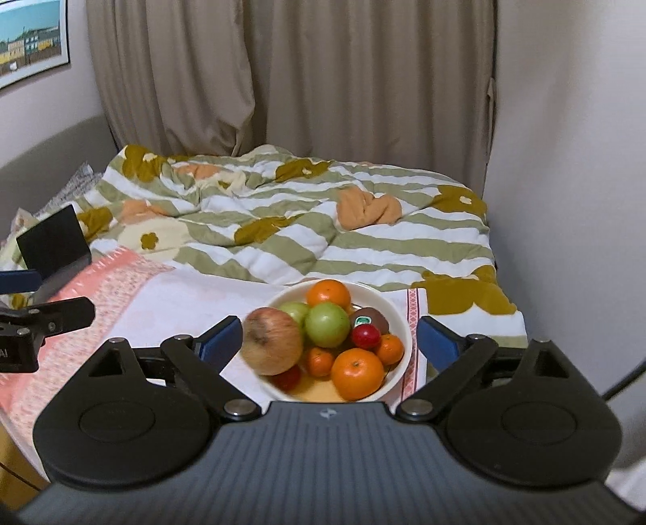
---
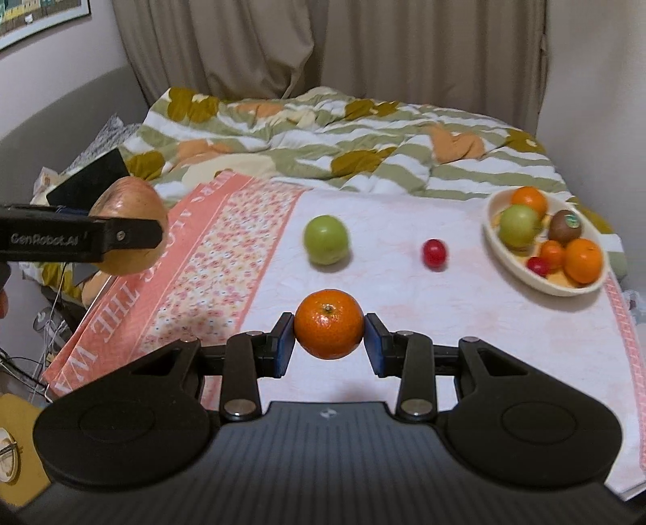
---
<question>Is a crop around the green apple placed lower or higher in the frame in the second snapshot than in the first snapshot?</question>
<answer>higher</answer>
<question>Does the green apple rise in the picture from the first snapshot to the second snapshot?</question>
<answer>yes</answer>
